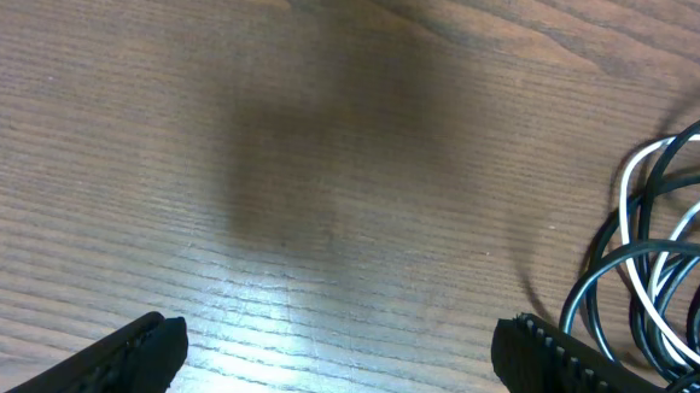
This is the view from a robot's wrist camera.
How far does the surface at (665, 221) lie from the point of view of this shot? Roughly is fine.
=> 21 cm
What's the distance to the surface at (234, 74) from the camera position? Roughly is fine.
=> 18 cm
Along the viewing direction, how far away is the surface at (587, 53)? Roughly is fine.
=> 20 cm
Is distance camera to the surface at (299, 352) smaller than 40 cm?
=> yes
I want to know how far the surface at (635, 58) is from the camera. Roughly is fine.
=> 21 cm
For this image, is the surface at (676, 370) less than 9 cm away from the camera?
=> no
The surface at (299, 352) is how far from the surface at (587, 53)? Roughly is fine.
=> 21 cm
